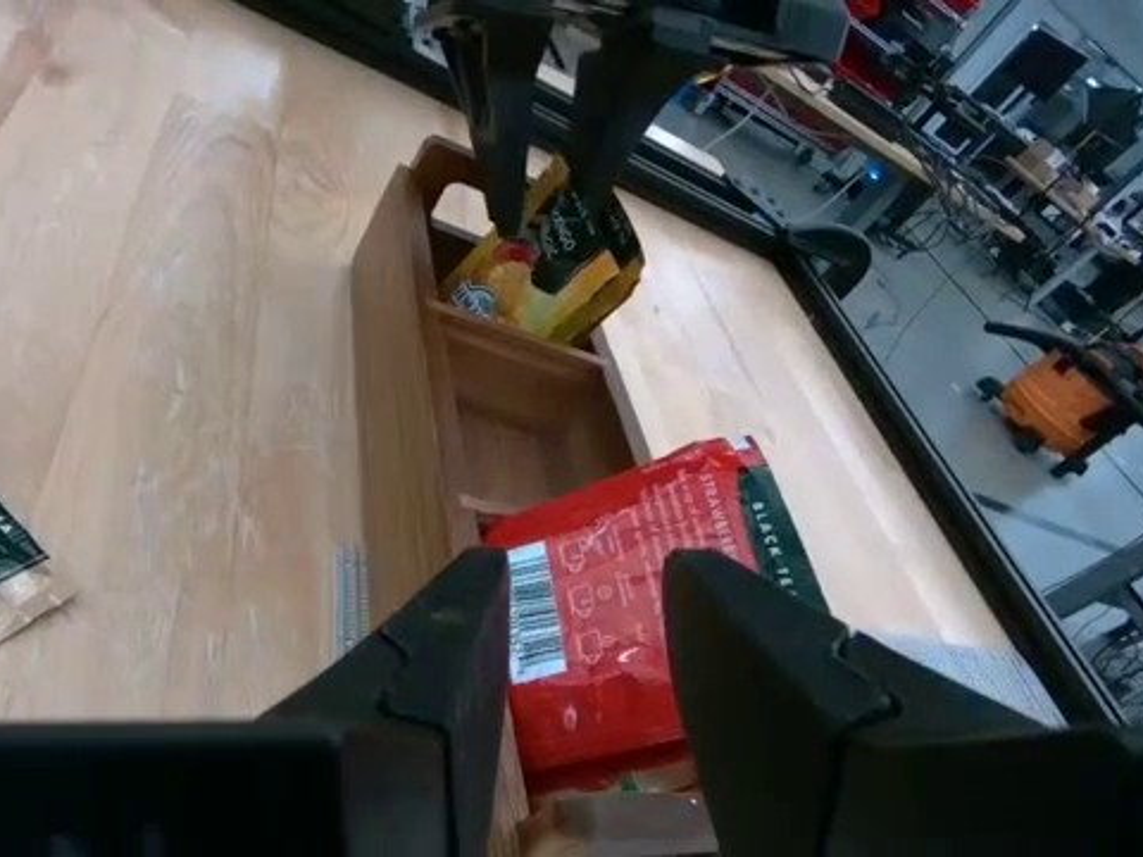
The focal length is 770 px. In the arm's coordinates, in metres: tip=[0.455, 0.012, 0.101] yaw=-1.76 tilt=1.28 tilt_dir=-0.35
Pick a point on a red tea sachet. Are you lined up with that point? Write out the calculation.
Red tea sachet: pixel (639, 584)
Where the gripper would land if lowered vertically: (339, 843)
Gap right in the picture ≈ 0.034 m
Gap up in the picture ≈ 0.031 m
Picture right, in the arm's axes = (cos(yaw), sin(yaw)) = (cos(-1.76), sin(-1.76)) = (-0.188, -0.982)
Picture up, in the arm's axes = (-sin(yaw), cos(yaw)) = (0.982, -0.188)
Move = gap right × picture right + gap up × picture up = 0.034 × (-0.188, -0.982) + 0.031 × (0.982, -0.188) = (0.024, -0.039) m
Goal = tip + move = (0.455, 0.012) + (0.024, -0.039) = (0.479, -0.027) m
Length of the move = √(0.024² + (-0.039)²) = 0.046 m
Lined up (within 0.02 m)? 0.046 ≥ 0.02, so no
